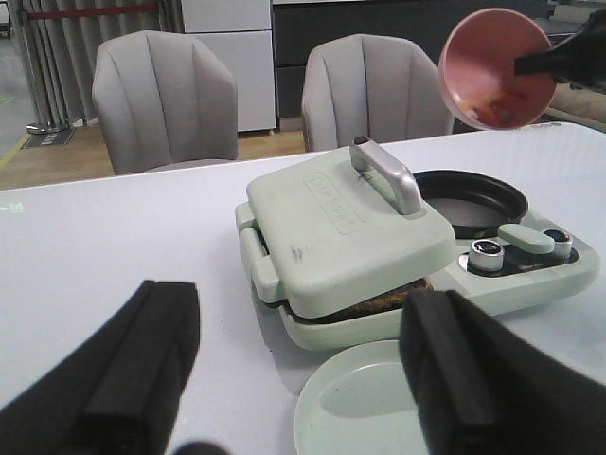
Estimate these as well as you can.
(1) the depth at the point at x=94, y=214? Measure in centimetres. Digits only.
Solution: 75.1
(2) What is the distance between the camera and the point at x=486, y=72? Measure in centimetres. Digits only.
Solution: 50.9
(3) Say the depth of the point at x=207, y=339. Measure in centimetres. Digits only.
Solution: 48.4
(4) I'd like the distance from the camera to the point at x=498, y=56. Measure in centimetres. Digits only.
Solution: 50.3
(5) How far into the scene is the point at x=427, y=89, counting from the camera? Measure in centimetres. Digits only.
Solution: 141.7
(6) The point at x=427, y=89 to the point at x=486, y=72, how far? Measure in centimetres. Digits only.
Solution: 94.8
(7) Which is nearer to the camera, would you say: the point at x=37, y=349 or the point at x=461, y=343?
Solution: point at x=461, y=343
